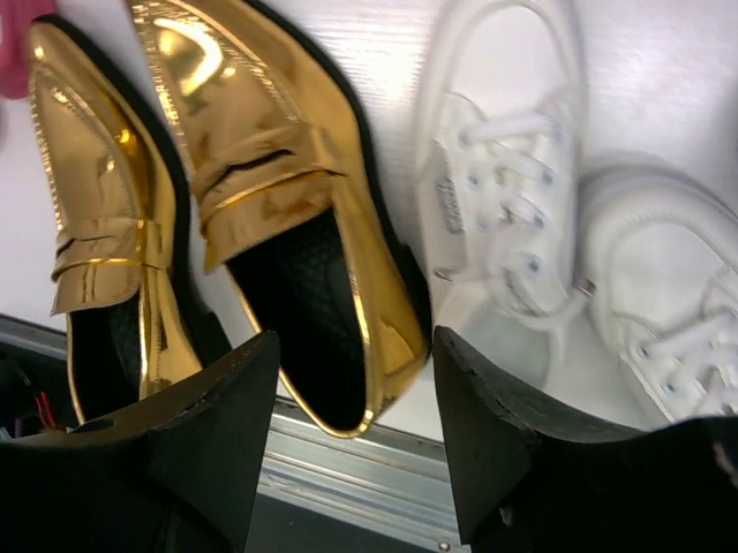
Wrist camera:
**Question:** How far does the camera sit from the spot at pixel (672, 407)? Use centimeters.
**Answer:** Close to 21.5 cm.

**Question:** Determine whether the spot at pixel (383, 82) or the spot at pixel (188, 457) is closer to the camera.
**Answer:** I'd say the spot at pixel (188, 457).

**Question:** Give me the direct distance from the spot at pixel (383, 82) to the spot at pixel (343, 191). Use centimeters.
**Answer:** Approximately 8.2 cm.

**Question:** Depth ordering question: the spot at pixel (343, 191) in front of the spot at pixel (412, 131) relative to the camera?
**Answer:** yep

**Question:** What is the distance between the camera and the spot at pixel (469, 424)? Use centimeters.
**Answer:** I'd estimate 9.6 cm.

**Question:** What is the direct line distance between the spot at pixel (672, 407) and the spot at pixel (499, 138)? Use centimeters.
**Answer:** They're about 15.2 cm apart.

**Question:** Compute the depth of the spot at pixel (499, 138) in camera coordinates. Use centimeters.
**Answer:** Around 20.4 cm.

